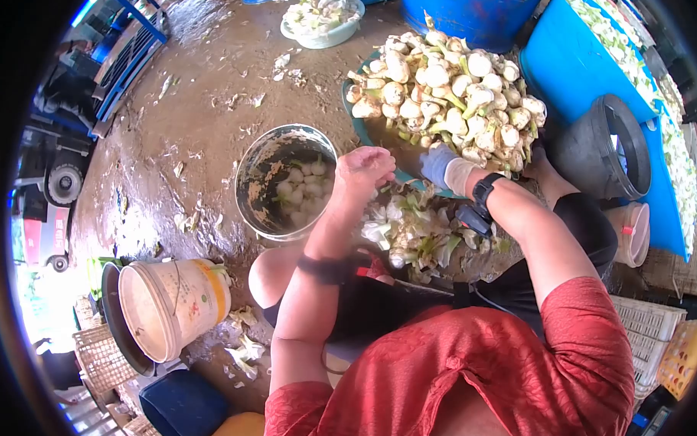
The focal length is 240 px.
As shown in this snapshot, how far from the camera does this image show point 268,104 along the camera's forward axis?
2.553ft

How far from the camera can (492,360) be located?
0.176m

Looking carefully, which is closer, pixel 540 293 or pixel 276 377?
pixel 540 293

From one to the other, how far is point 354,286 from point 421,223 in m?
0.253

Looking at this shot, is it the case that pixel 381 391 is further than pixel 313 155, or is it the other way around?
pixel 313 155

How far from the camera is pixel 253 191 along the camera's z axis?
562 millimetres

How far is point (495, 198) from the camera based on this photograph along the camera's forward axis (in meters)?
0.302

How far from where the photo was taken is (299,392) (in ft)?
0.684

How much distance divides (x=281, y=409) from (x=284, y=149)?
0.572 meters

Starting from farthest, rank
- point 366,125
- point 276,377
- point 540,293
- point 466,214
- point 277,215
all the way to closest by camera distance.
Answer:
point 277,215
point 366,125
point 466,214
point 276,377
point 540,293

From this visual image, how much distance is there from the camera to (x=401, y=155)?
546 millimetres

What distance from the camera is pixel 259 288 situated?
1.149ft

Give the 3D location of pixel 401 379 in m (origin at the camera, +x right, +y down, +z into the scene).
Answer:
(0.053, 0.171, 0.201)

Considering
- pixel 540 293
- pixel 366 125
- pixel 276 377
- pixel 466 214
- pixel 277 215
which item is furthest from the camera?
pixel 277 215

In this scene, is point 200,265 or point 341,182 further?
point 200,265

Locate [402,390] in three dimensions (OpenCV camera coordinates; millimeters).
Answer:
(50, 174, 185)

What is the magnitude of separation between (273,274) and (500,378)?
0.331m

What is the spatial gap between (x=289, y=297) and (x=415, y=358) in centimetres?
18.0

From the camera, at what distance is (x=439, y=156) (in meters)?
0.449

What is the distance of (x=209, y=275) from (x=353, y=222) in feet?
1.989

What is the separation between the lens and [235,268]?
29.00 inches

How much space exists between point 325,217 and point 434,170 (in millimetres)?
269

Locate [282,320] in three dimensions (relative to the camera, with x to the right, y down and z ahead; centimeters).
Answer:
(-9.5, 14.0, 29.6)
